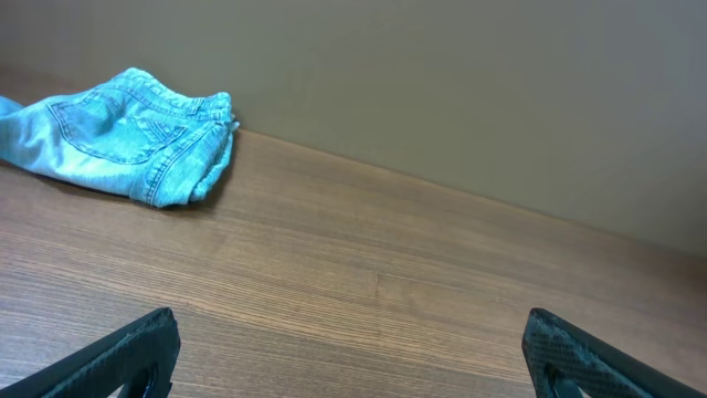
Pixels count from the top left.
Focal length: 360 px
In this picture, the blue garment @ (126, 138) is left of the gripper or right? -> left
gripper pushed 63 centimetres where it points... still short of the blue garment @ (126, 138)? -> nope
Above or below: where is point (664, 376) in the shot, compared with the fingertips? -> below
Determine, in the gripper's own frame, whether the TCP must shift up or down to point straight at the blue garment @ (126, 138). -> down
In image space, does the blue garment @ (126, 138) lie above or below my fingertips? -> above
